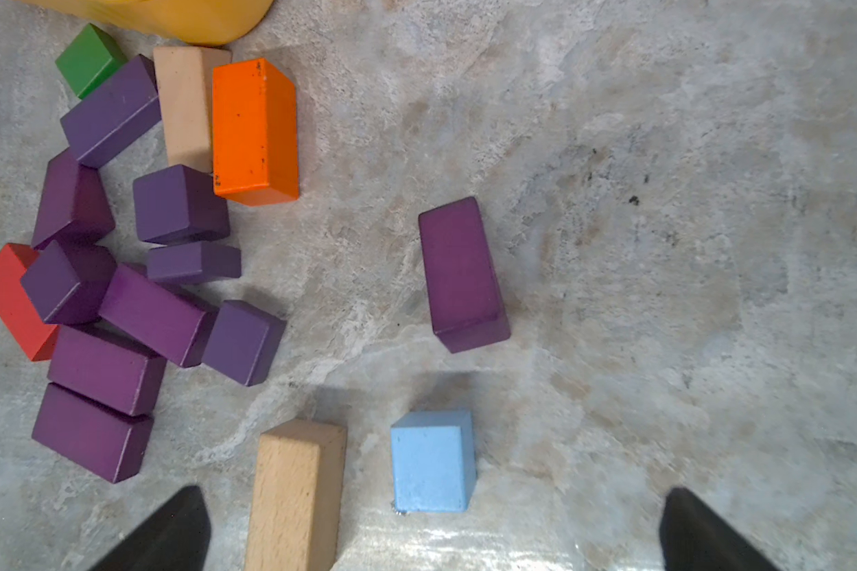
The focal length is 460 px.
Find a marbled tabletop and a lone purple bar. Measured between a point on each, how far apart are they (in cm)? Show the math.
Marbled tabletop: at (743, 123), depth ≈ 21.4 cm
Lone purple bar: at (462, 274), depth ≈ 21.4 cm
Difference across the image ≈ 14.6 cm
Depth difference = 21.4 - 21.4 = 0.0 cm
Total distance = √(difference across the image² + depth difference²) = √(14.6² + 0.0²) = 14.6 cm
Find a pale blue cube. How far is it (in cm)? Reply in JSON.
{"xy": [431, 463], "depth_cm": 20.0}
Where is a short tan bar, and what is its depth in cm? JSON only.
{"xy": [297, 508], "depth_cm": 20.9}
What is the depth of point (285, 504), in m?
0.210
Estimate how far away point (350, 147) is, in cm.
25.3
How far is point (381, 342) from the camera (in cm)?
23.9
